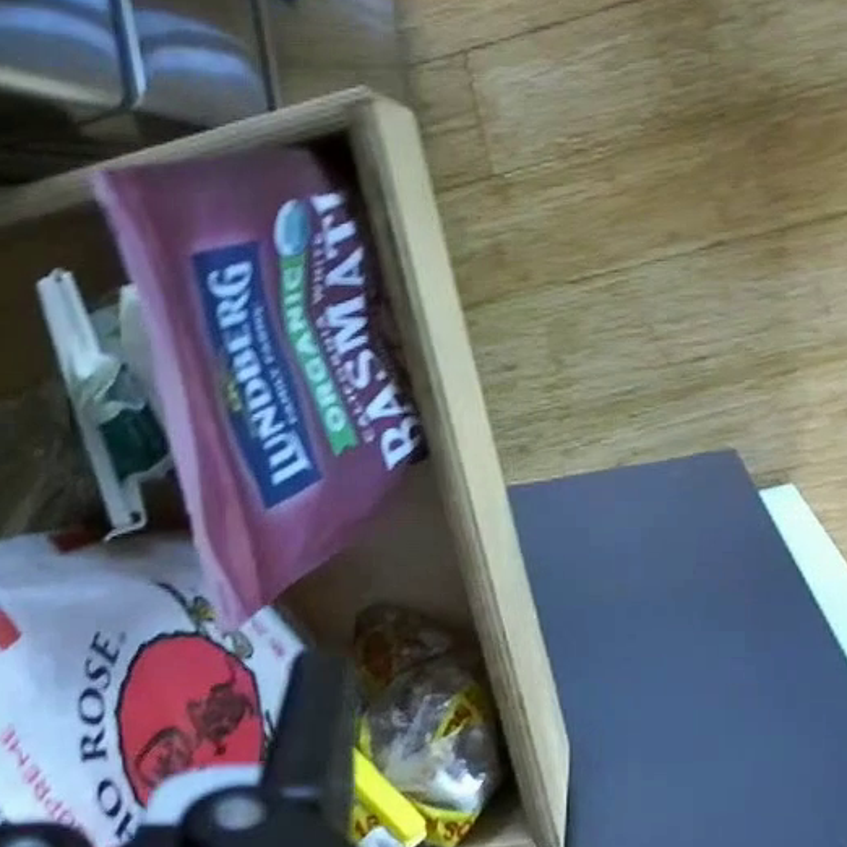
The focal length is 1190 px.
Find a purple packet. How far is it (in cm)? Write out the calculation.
Pixel: (242, 227)
Opposite edges: (216, 157), (330, 555)
Size in the image = sqrt((330 - 216)^2 + (555 - 157)^2) = 414 px
Real size ≈ 14.2 cm
Distance = focal length * real size / size in the image = 1190 * 14.2 / 414 = 40.8 cm
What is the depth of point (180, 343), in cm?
37.3
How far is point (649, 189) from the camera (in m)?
1.25
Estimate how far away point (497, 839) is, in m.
0.53
